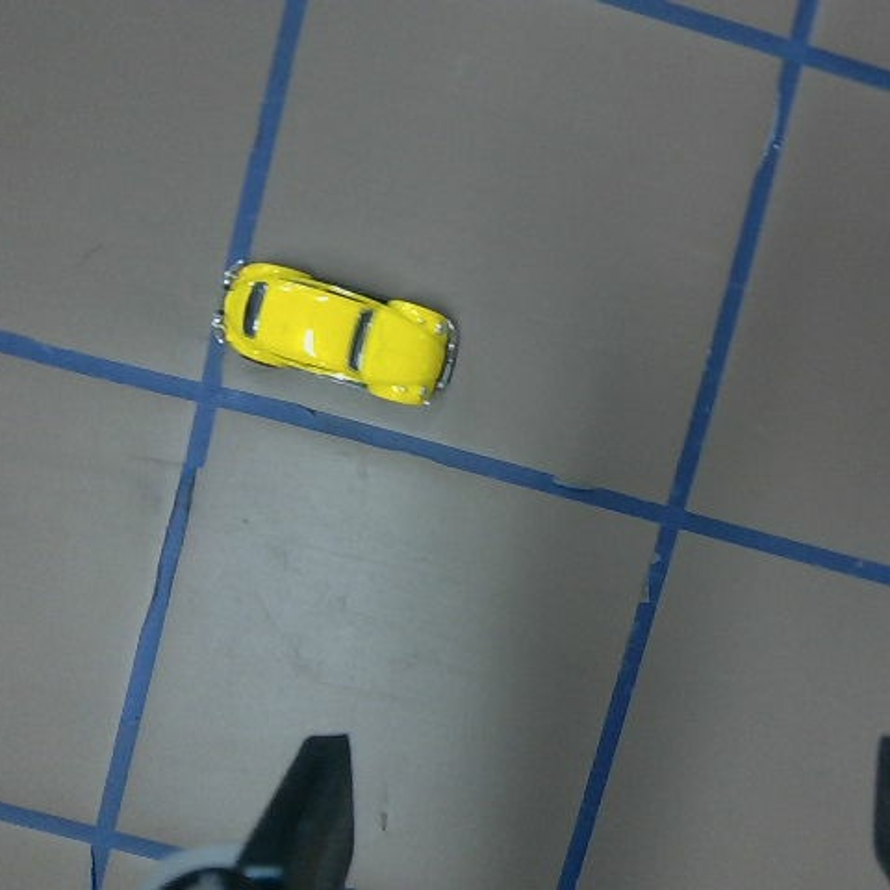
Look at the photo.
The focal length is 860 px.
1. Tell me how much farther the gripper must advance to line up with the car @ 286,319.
The car @ 286,319 is 24.6 centimetres ahead.
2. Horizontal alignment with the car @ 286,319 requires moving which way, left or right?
Left.
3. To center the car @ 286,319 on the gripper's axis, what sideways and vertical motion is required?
Shift 13.1 centimetres to the left and 8.9 centimetres up.
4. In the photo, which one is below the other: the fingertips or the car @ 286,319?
The fingertips appear below the car @ 286,319 in the photo.
